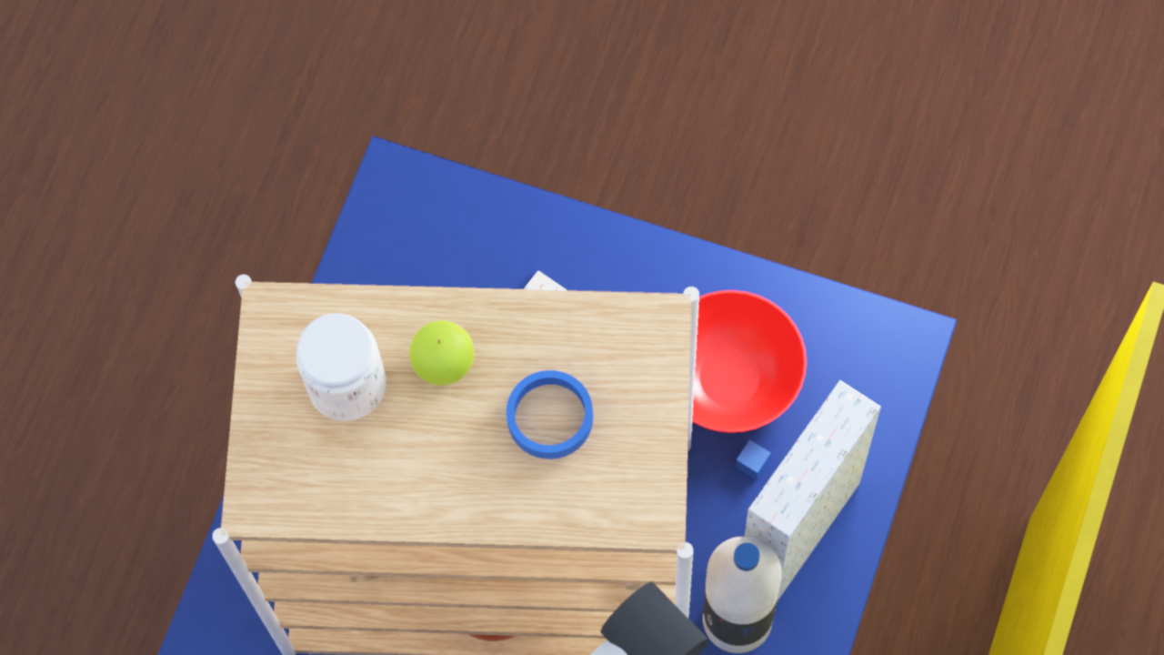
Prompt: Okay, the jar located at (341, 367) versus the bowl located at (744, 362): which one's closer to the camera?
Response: The jar

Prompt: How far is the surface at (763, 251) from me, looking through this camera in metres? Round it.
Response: About 4.2 m

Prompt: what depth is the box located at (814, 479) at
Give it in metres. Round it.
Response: About 2.9 m

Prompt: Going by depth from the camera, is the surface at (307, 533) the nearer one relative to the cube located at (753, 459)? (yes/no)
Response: Yes

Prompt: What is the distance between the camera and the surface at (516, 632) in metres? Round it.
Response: About 3.1 m

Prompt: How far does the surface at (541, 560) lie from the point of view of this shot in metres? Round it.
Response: About 2.8 m

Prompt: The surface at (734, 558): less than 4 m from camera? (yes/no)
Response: Yes

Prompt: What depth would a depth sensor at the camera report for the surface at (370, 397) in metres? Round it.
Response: About 2.7 m

